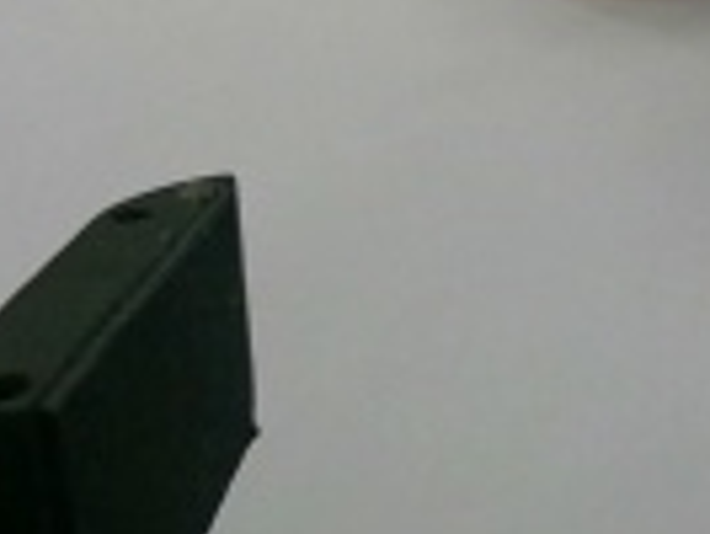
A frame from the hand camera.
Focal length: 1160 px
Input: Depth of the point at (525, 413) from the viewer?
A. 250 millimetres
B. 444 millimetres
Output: A
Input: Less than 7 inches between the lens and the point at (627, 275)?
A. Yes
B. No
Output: B
